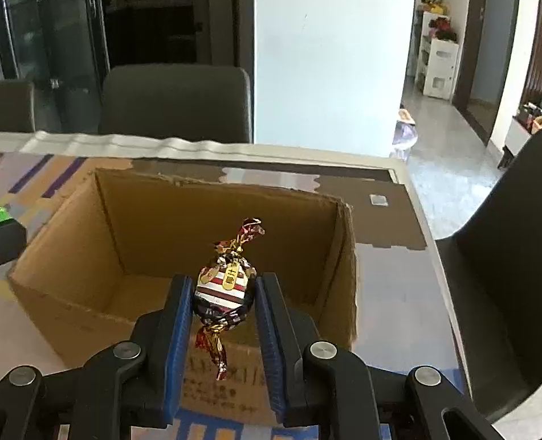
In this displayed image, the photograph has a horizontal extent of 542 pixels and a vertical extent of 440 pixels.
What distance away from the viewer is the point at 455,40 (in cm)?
274.1

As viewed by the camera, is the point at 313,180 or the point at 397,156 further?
the point at 397,156

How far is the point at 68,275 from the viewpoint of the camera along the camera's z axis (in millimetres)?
262

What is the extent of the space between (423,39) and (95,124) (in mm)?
3123

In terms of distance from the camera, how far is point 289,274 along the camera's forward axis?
33.4 cm

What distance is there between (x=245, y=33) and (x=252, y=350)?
125.2 centimetres

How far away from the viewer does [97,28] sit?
1.266 metres

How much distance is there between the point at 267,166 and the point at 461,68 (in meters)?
3.149

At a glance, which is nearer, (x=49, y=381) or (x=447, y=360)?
(x=49, y=381)

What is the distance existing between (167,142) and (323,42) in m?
0.830

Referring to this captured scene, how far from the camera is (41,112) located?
1.616 metres

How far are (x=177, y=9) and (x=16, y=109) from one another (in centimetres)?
266.1

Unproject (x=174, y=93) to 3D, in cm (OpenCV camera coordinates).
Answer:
(-20.9, -27.7, 71.5)

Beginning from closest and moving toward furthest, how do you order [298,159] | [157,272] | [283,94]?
[157,272] → [298,159] → [283,94]

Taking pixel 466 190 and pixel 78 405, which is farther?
pixel 466 190

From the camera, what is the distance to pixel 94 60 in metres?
1.366

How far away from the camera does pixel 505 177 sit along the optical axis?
62.4 cm

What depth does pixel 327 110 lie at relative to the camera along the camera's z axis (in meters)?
1.336

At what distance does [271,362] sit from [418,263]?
39.3 centimetres

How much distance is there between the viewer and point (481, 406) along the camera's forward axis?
46.9 centimetres

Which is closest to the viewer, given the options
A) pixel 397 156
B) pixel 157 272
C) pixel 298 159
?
pixel 157 272

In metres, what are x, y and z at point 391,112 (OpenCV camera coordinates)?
(0.496, -0.419, 1.311)

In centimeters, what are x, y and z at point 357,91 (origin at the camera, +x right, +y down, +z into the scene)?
(34.5, -48.8, 127.2)
